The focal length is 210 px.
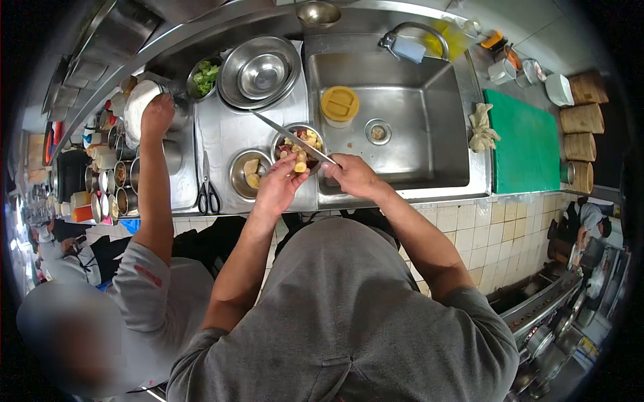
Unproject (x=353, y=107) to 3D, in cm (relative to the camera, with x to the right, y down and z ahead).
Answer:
(11.2, -34.5, 71.3)

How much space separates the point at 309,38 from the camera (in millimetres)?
538

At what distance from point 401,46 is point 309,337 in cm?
77.5

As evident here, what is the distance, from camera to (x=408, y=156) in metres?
0.889

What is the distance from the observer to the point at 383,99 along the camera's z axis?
89.1 cm

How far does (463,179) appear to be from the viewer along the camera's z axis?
90.9 centimetres

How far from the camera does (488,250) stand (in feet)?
5.360

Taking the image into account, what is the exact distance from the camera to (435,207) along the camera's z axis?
1489 millimetres

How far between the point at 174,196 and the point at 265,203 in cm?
52.2

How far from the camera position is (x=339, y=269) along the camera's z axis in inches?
11.20

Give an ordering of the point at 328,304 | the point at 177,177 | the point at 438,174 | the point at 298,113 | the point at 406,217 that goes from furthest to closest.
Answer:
1. the point at 438,174
2. the point at 177,177
3. the point at 298,113
4. the point at 406,217
5. the point at 328,304

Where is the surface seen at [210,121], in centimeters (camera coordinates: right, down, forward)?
(-38.8, -27.1, 59.4)

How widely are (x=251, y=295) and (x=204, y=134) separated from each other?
54.8cm

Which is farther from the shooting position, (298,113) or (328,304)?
(298,113)

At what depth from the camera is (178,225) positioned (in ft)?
5.836

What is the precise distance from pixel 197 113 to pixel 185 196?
305 mm

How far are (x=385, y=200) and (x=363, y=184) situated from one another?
0.184 ft

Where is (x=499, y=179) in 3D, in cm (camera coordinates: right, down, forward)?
(64.2, -7.5, 54.7)

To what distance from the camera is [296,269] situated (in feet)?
1.009

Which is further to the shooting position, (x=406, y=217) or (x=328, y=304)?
(x=406, y=217)

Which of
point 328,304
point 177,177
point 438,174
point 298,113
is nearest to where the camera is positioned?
point 328,304

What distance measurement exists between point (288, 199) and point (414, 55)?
607mm
